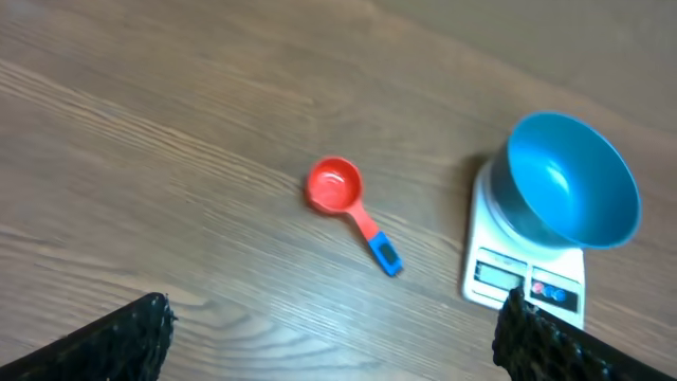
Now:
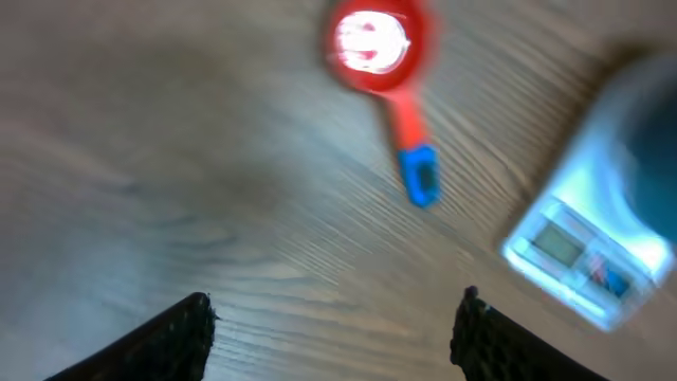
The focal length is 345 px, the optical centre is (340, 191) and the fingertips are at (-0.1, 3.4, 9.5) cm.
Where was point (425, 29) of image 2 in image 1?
[356, 174]
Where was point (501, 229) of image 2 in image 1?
[457, 279]
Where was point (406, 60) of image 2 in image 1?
[352, 191]
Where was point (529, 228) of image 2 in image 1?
[473, 272]
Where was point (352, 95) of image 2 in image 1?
[328, 219]
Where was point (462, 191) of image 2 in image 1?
[419, 260]
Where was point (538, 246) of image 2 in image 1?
[489, 284]
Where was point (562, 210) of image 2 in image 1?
[489, 253]
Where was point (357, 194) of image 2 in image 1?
[349, 277]
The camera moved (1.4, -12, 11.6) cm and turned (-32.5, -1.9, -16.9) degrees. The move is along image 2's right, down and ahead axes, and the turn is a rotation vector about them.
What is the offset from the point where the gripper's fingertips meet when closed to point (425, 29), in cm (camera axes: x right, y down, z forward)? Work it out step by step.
Match in image 1: (356, 174)
Lens distortion: small
Corrected for the turn = (356, 174) rotated by (32.5, 1.9, 16.9) degrees = (411, -41)
Parallax in y = -41 − 29 = -70 px
Pixels from centre = -41 − 191 = -232 px
Depth = (focal length × move down − pixels from centre × move ahead) ÷ parallax = (345 × (-12) − (-232) × 11.6) ÷ (-70) = (-4140 − (-2691.2)) ÷ (-70) = -1448.8 ÷ (-70) = 20.7 cm
Right of the camera = (x − centre x) × depth ÷ focal length = (425 − 340) × 20.7 ÷ 345 = 5.1 cm
Down from the camera = (y − centre y) × depth ÷ focal length = (29 − 191) × 20.7 ÷ 345 = -9.7 cm
From the fingertips = (right, down, depth) − fingertips = (5.1, -9.7, 20.7) − (-0.1, 3.4, 9.5) = (5.2, -13.1, 11.2) cm
Would the fingertips close on that exact spot? no
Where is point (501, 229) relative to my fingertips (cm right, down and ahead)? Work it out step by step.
Match in image 1: (457, 279)
Lens distortion: small
Corrected for the turn = (457, 279) rotated by (32.5, 1.9, 16.9) degrees = (468, 114)
Parallax in y = 114 − 229 = -115 px
Pixels from centre = 114 − 191 = -77 px
Depth = (focal length × move down − pixels from centre × move ahead) ÷ parallax = (345 × (-12) − (-77) × 11.6) ÷ (-115) = (-4140 − (-893.2)) ÷ (-115) = -3246.8 ÷ (-115) = 28.2 cm
Right of the camera ≈ 13.4 cm
Down from the camera ≈ 3.1 cm
From the fingertips = (right, down, depth) − fingertips = (13.4, 3.1, 28.2) − (-0.1, 3.4, 9.5) = (13.5, -0.3, 18.7) cm
Would the fingertips close on that exact spot? no
